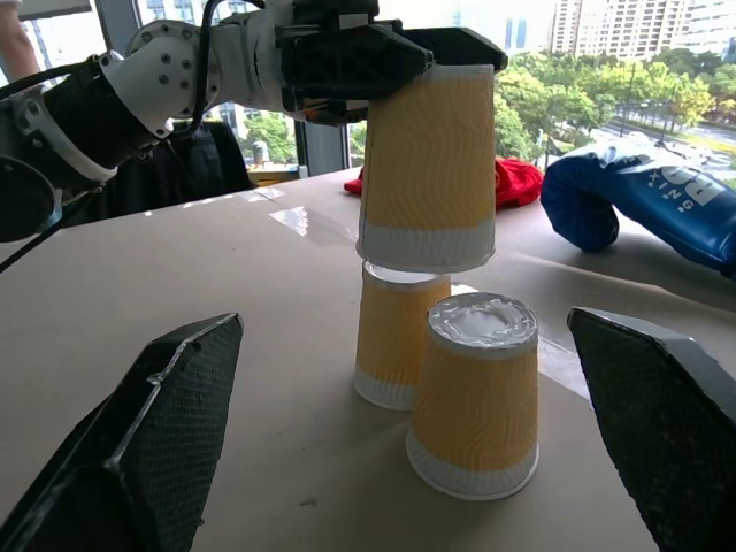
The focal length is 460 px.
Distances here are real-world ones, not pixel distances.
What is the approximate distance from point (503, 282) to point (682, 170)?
18.2 centimetres

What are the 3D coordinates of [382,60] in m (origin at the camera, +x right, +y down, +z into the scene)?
(0.008, -0.089, 0.188)

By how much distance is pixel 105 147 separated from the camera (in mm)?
281

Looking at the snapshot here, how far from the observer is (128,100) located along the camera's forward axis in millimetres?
269

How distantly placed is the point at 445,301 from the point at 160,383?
6.70 inches

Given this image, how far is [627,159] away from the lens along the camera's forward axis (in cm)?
41.1

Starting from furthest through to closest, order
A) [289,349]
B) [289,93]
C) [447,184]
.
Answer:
[289,349]
[289,93]
[447,184]

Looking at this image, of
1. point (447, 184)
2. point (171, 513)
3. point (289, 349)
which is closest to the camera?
point (171, 513)

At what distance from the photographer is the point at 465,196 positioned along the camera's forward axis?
0.694 feet

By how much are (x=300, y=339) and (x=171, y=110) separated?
0.18 m

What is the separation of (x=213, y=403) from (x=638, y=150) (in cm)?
46.5

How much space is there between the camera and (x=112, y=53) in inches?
10.66

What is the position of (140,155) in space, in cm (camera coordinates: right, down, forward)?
(-14.6, -8.0, 30.3)

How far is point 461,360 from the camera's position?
203 mm

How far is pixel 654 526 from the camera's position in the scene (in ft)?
0.24

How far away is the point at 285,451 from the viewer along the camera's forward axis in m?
0.25

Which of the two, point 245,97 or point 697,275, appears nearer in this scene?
point 245,97

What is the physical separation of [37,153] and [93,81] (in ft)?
0.18

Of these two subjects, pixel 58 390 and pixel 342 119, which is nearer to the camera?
pixel 342 119

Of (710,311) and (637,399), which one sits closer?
(637,399)

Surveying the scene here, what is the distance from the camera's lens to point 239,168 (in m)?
1.05

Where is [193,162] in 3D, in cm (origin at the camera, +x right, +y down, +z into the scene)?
(-36.9, -25.0, 100.6)

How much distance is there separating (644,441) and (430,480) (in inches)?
6.56
